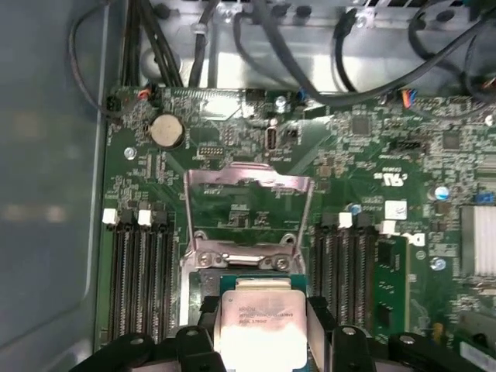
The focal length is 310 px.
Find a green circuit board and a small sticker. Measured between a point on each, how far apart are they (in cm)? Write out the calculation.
Green circuit board: pixel (376, 159), depth ≈ 19.4 cm
Small sticker: pixel (395, 208), depth ≈ 19.2 cm
Gap across the image ≈ 3.3 cm
Depth gap = 19.4 - 19.2 = 0.2 cm
Distance = sqrt(gap across the image^2 + depth gap^2) = sqrt(3.3^2 + 0.2^2) = 3.3 cm
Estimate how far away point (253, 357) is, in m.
0.151
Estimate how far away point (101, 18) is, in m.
0.185
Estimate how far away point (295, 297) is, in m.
0.156
